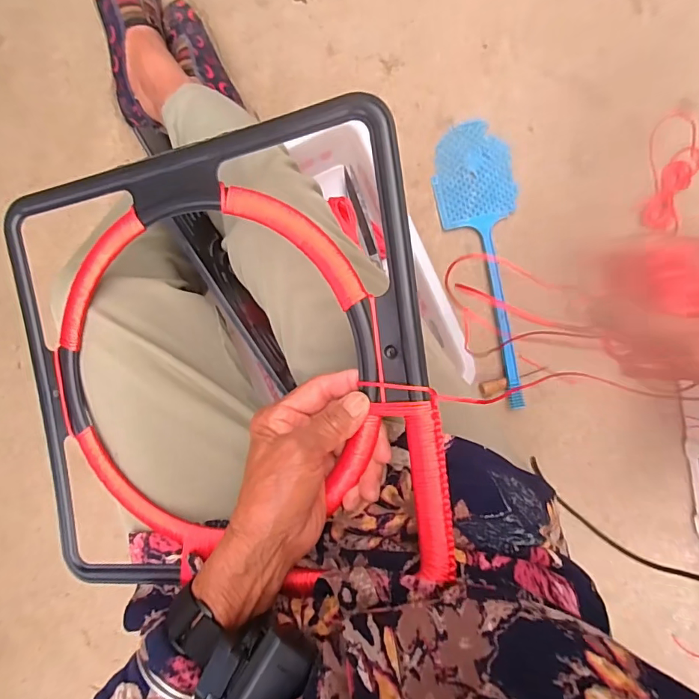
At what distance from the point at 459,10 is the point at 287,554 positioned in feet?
2.65

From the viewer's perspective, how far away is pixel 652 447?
0.72 meters

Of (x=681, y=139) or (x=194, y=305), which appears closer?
(x=194, y=305)

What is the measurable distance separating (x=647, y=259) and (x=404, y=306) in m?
0.13

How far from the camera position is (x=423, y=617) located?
0.23 metres

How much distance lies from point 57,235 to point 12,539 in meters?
0.51

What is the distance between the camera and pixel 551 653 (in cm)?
22.3

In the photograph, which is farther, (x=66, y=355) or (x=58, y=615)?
(x=58, y=615)

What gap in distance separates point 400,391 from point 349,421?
0.04 m

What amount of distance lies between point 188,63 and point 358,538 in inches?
25.22

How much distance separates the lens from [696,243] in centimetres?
24.2

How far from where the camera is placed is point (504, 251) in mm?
711

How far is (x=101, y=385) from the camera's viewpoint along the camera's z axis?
0.36 m

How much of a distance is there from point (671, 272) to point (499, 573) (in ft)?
0.69

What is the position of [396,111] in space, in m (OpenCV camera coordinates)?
(0.065, -0.357, 0.710)

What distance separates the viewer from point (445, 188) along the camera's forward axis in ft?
2.34

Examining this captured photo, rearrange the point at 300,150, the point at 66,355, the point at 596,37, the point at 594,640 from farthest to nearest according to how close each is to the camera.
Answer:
the point at 596,37 > the point at 300,150 > the point at 66,355 > the point at 594,640

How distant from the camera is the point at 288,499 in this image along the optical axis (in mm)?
259

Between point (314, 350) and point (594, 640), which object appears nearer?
point (594, 640)

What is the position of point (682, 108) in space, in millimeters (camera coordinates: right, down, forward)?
(488, -354, 731)

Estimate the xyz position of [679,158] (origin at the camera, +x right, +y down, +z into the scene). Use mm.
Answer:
(486, -281, 730)

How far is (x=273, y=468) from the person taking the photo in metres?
0.26

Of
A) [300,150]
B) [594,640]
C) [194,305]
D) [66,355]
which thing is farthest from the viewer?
[300,150]
